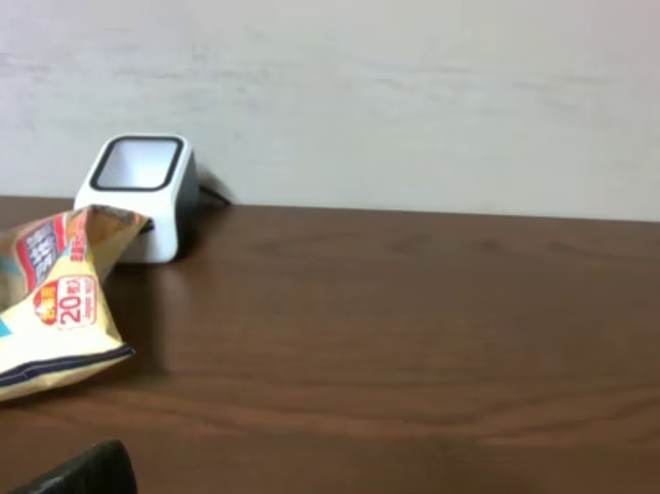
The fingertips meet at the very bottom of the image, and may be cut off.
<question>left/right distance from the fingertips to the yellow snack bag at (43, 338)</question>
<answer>left: 205 mm</answer>
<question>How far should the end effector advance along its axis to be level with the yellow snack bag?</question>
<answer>about 192 mm</answer>
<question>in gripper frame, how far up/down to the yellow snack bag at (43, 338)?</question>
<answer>down: 79 mm</answer>
